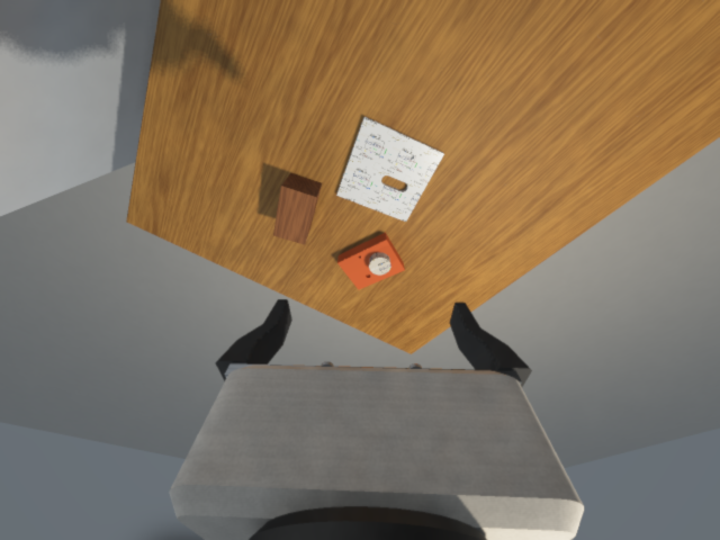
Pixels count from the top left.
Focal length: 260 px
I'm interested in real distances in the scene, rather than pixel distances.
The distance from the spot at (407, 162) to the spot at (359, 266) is 20 cm.
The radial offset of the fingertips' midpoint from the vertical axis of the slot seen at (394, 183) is 5 cm.
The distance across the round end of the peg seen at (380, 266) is 4 cm.
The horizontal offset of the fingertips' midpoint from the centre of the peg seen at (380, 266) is 17 cm.
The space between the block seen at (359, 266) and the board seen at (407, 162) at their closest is 4 cm.
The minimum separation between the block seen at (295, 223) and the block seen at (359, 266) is 8 cm.
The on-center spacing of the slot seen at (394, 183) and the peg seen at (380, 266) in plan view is 14 cm.
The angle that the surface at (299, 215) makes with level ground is 0°.
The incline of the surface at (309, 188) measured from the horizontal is 89°.
